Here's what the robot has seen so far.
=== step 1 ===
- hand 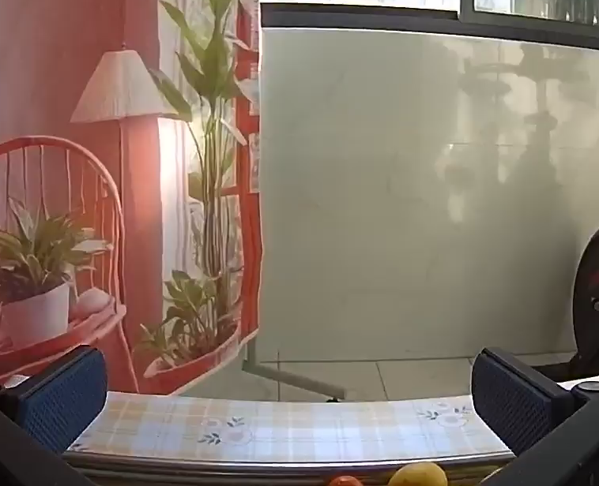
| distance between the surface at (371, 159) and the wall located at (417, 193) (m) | 0.17 |
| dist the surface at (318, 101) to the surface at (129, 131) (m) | 0.66 |
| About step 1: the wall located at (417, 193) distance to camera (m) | 1.64 |
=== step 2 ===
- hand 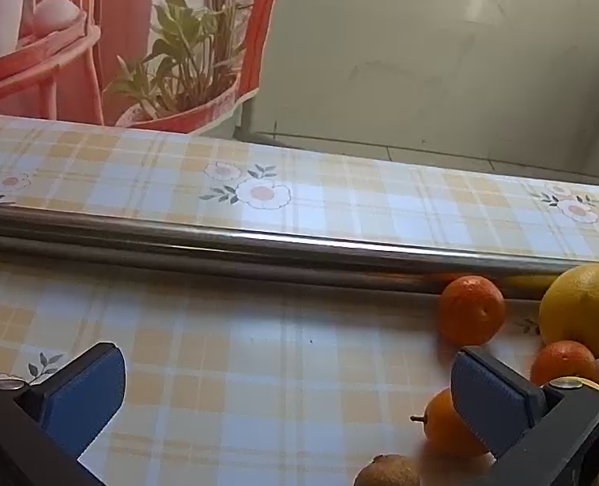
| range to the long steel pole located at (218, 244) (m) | 0.32 |
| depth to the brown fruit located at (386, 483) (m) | 0.22 |
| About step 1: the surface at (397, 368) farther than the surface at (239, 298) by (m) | 0.32 |
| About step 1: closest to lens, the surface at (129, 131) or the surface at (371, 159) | surface at (129, 131) |
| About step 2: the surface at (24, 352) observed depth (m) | 0.27 |
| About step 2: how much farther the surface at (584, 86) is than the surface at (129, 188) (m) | 1.05 |
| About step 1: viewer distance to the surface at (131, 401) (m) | 0.73 |
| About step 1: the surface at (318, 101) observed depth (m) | 1.55 |
